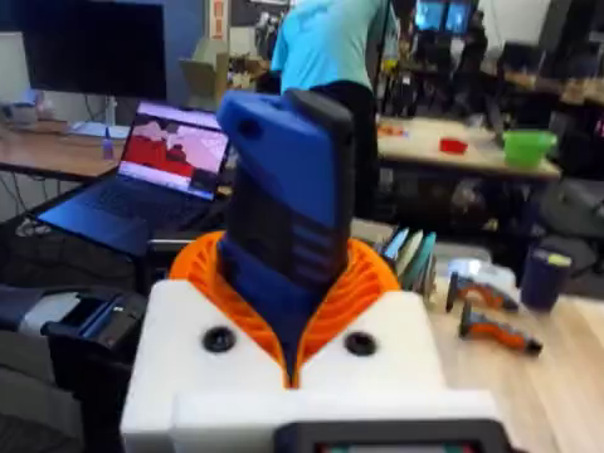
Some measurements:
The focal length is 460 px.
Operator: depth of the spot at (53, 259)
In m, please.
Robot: about 2.390 m
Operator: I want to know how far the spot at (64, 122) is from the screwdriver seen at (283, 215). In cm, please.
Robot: about 223.6 cm
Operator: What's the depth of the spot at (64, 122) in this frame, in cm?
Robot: about 205.8 cm
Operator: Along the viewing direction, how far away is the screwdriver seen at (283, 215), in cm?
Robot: about 15.9 cm
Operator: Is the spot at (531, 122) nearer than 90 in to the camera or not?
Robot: nope
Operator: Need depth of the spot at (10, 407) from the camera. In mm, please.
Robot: about 386 mm
